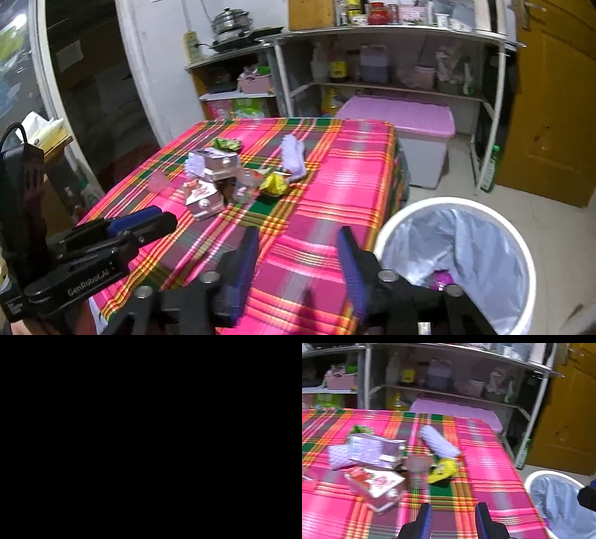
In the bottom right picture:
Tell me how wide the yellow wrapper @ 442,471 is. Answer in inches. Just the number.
1.9
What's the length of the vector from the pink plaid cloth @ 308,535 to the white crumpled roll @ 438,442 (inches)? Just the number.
10.5
